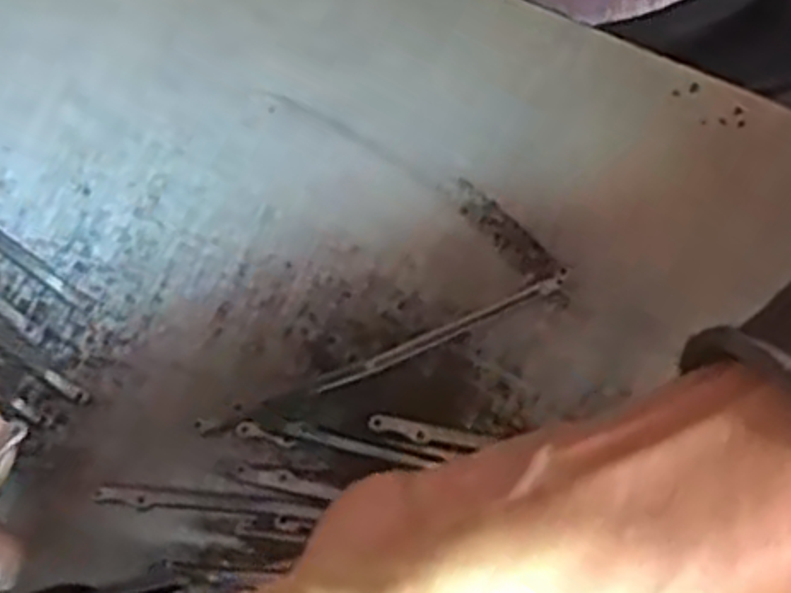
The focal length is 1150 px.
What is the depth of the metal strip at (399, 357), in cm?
28.8
